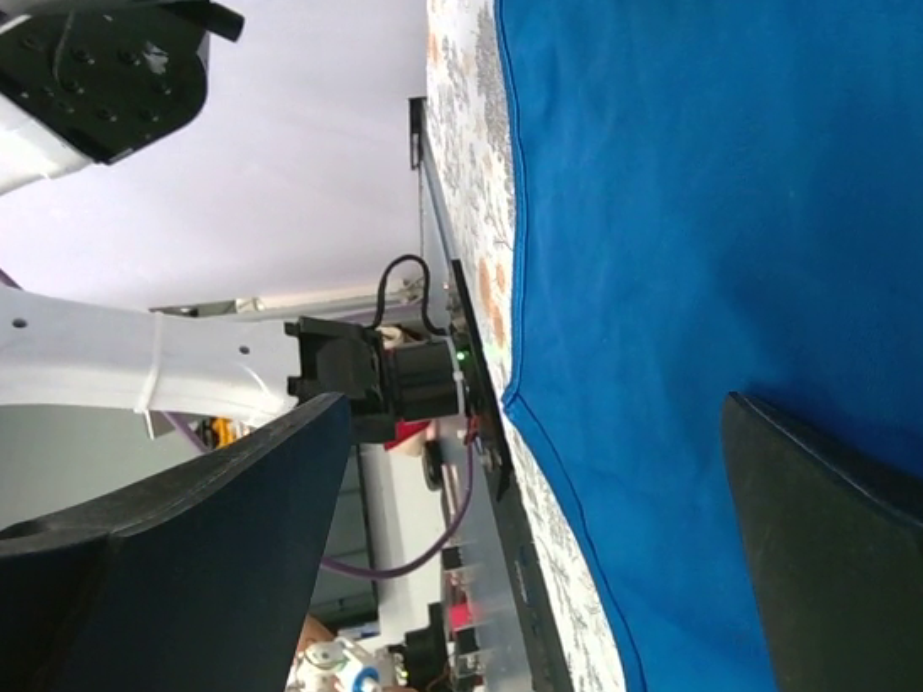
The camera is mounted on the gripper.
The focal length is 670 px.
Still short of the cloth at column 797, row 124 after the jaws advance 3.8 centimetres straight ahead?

nope

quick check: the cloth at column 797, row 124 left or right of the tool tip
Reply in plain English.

The cloth at column 797, row 124? right.

